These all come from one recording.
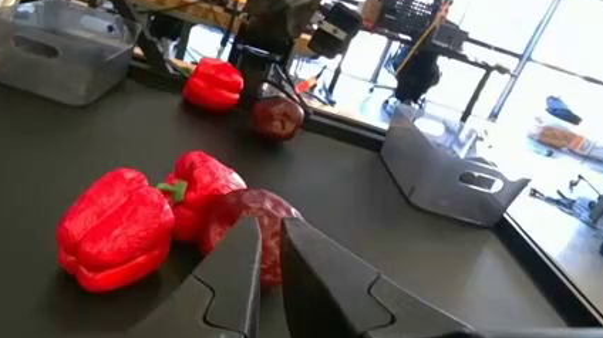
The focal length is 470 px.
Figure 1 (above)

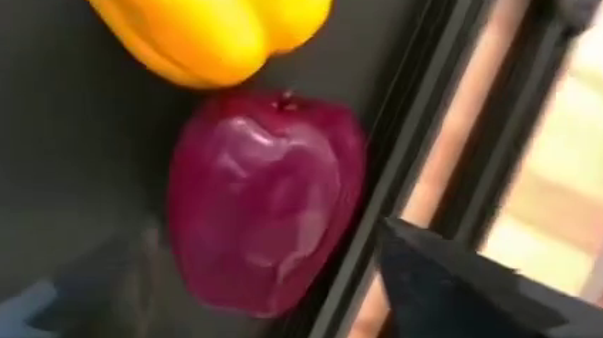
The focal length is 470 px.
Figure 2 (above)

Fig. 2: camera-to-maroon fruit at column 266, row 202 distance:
0.147 m
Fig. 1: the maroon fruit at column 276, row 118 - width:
0.068 m
